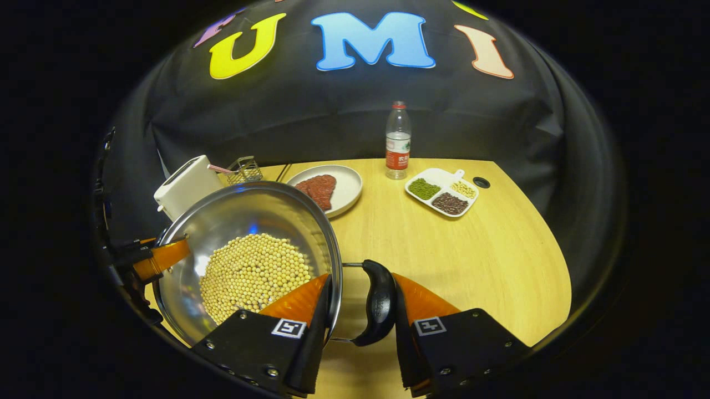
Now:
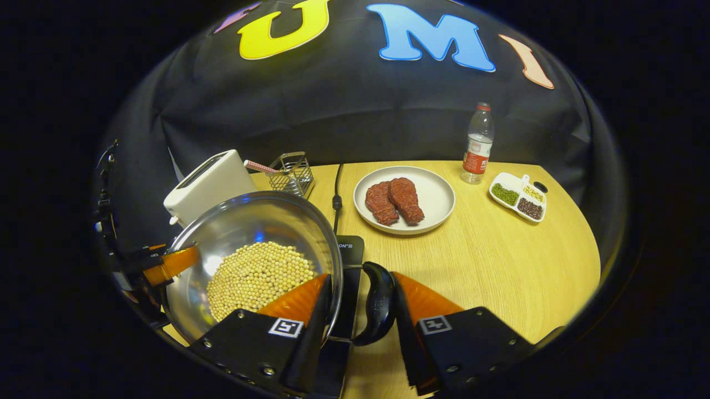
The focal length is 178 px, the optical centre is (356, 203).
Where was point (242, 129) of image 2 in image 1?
[212, 137]
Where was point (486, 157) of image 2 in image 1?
[403, 153]
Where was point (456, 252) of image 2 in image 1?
[348, 237]
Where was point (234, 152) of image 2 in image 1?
[204, 157]
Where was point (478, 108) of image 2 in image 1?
[394, 107]
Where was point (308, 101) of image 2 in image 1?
[261, 113]
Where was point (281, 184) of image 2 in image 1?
[236, 181]
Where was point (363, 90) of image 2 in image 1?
[302, 101]
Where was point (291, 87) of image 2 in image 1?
[248, 101]
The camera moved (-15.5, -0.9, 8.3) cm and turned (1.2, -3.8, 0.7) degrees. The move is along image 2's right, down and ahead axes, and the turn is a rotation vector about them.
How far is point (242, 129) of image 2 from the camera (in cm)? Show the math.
In image 1: (212, 137)
Lens distortion: too large to triangulate
Depth: about 43.2 cm
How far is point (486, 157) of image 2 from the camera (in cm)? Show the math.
In image 1: (403, 153)
Lens distortion: too large to triangulate
Depth: about 31.6 cm
